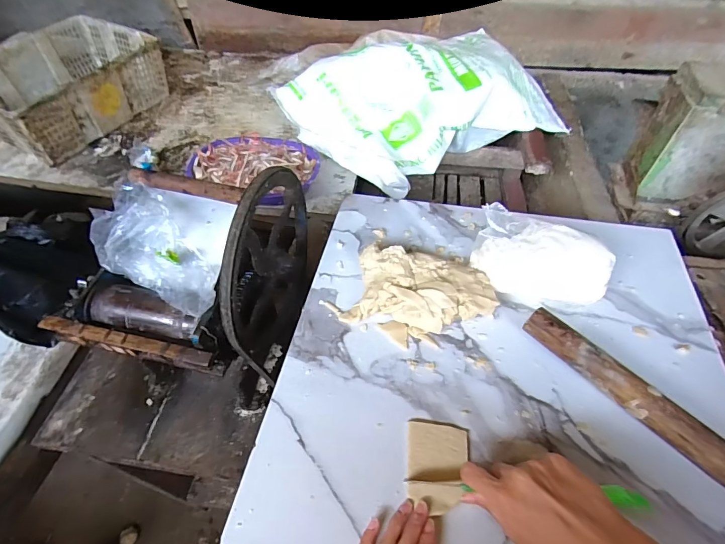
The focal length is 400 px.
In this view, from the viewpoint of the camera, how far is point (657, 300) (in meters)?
0.509

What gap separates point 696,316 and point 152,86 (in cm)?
139.7

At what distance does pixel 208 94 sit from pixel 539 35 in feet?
3.712

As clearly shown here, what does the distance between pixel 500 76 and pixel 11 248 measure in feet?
3.488

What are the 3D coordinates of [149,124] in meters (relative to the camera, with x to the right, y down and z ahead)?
(-0.622, -0.430, 1.162)

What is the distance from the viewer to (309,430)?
1.371 ft

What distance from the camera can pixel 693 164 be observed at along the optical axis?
807mm

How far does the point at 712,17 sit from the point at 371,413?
1.743m

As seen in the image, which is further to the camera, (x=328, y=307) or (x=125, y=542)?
(x=125, y=542)

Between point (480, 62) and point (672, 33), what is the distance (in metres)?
0.899

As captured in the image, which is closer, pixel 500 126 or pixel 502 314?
pixel 502 314

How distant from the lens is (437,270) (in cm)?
50.3

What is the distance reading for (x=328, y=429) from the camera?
41.9cm

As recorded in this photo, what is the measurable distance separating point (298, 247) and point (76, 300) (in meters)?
0.315

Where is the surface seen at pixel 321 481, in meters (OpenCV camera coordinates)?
(-0.040, 0.204, 0.388)

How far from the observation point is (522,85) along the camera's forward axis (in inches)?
40.61

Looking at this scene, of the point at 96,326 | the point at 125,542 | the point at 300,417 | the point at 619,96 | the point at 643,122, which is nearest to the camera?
the point at 300,417

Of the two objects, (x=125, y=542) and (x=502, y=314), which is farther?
(x=125, y=542)

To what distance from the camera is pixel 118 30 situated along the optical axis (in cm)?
118.9

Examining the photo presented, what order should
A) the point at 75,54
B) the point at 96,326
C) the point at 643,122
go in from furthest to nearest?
the point at 75,54 > the point at 643,122 > the point at 96,326

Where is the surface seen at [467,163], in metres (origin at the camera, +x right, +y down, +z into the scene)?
(0.300, -0.310, 1.135)

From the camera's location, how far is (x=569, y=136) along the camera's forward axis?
1.106 m

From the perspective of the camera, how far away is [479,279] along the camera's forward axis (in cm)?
50.6
